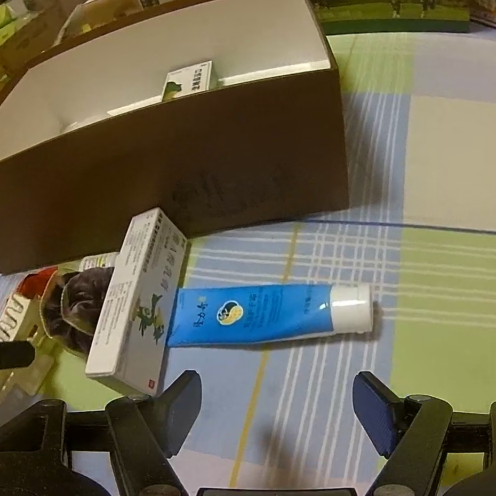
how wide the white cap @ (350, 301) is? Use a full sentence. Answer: The white cap @ (350, 301) is approximately 2.4 cm in width.
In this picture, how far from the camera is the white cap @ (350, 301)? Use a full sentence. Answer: Relative to the camera, the white cap @ (350, 301) sits at a depth of 22.0 cm.
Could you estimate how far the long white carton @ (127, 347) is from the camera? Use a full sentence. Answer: Along the camera's viewing axis, the long white carton @ (127, 347) is 22.2 cm out.
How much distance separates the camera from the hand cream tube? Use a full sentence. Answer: The range from the camera to the hand cream tube is 23.5 cm.
